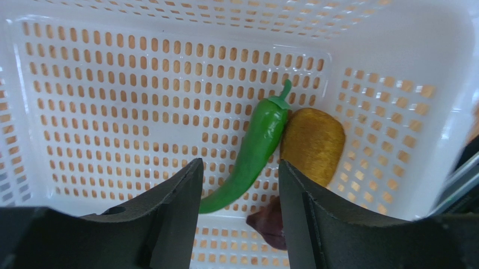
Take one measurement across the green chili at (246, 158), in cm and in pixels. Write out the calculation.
Actual size ≈ 14.3 cm
Opposite edges: (217, 210), (291, 83)
Size in pixels = √((291 - 217)² + (210 - 83)²) = 147 px
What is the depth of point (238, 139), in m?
0.239
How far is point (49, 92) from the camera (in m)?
0.218
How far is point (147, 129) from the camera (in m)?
0.234
